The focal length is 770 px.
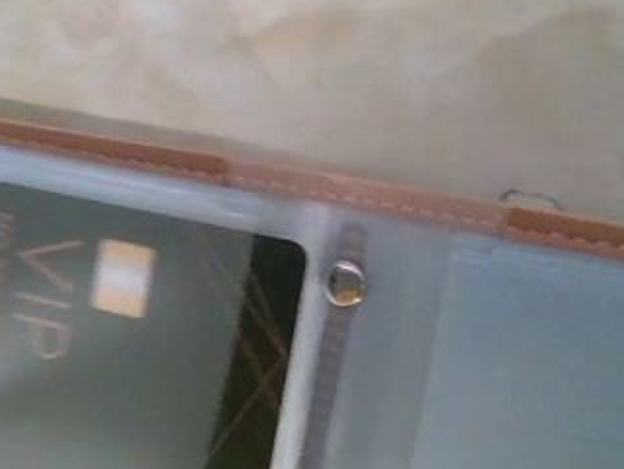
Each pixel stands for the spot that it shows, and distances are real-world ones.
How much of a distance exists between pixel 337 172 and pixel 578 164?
35 mm

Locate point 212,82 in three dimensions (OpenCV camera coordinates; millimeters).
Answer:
(-16, -25, 124)

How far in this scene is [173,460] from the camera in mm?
115

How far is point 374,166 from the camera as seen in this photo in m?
0.12

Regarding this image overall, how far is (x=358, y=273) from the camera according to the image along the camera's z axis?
11.8 cm

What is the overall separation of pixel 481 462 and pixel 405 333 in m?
0.02

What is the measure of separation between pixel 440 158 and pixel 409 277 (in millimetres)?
18

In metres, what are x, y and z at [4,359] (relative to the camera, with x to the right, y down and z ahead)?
(-0.051, 0.020, 0.123)

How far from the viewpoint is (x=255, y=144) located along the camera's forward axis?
0.403 ft

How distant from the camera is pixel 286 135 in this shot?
121 mm

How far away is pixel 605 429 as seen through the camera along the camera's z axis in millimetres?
110

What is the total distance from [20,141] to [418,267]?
7.2 cm

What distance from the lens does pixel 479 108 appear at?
0.11m

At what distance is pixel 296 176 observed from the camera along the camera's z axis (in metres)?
0.12

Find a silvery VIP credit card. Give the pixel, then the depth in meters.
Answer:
(90, 341), 0.119 meters
